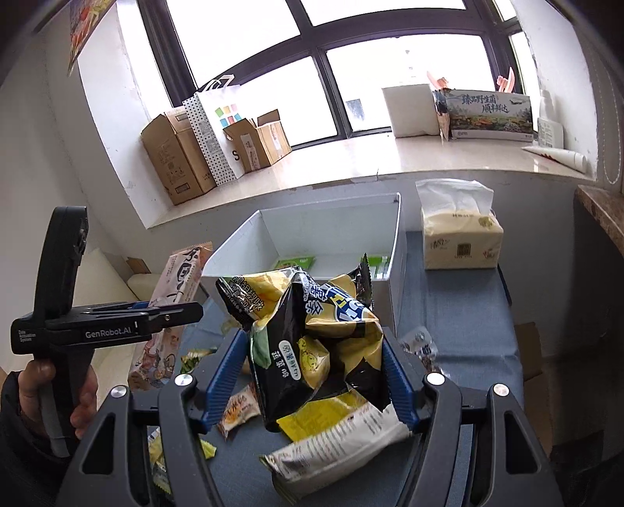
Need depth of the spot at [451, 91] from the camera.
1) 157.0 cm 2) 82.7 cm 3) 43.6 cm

3

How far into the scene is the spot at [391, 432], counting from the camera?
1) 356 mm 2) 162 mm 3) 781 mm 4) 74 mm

2

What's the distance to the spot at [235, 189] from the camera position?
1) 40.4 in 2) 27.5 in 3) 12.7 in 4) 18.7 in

2

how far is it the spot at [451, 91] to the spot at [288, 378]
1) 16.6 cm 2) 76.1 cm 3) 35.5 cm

2

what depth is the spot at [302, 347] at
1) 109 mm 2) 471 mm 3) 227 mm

1

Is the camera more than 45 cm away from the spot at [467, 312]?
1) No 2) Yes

1

